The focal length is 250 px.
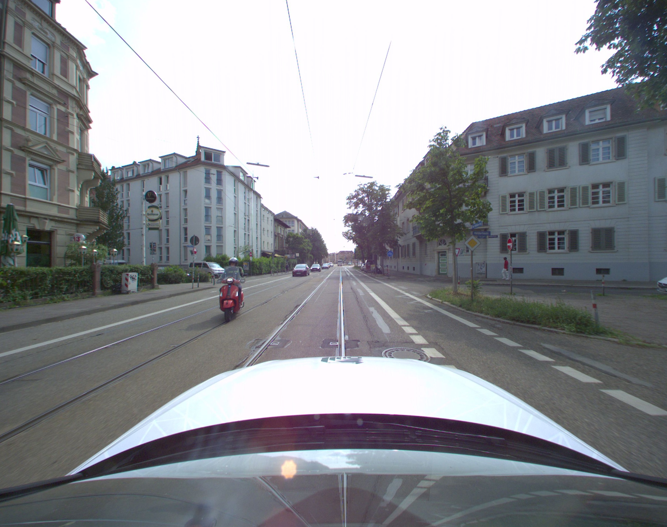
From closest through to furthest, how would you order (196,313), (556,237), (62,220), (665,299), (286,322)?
(286,322) < (196,313) < (665,299) < (62,220) < (556,237)

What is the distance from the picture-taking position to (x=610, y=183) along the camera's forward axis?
60.0ft

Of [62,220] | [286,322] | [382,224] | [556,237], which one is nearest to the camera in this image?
[286,322]

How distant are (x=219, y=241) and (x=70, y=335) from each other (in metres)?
32.8

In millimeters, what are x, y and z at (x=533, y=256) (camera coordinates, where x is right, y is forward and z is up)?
(15930, 20314, 405)

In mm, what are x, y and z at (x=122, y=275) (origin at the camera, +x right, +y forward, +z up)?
(-10931, 12624, -678)

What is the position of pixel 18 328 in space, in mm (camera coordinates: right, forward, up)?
(-8294, 6482, -1698)

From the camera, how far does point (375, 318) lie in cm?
677

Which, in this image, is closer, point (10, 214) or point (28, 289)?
point (28, 289)

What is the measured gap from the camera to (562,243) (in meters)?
19.9

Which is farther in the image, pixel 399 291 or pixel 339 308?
pixel 399 291

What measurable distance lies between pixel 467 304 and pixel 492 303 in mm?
743

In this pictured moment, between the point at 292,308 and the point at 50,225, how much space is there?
54.9 feet

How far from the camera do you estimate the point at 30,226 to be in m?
13.6

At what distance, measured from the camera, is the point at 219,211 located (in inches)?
1408

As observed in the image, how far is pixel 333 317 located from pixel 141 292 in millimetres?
12033

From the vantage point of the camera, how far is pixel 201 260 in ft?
114

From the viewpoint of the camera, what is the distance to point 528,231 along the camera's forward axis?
20.5 m

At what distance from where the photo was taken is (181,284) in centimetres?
1952

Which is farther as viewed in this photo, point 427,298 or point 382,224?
point 382,224

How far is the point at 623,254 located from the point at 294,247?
199 feet

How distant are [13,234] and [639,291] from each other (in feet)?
96.7

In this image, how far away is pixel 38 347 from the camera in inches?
188
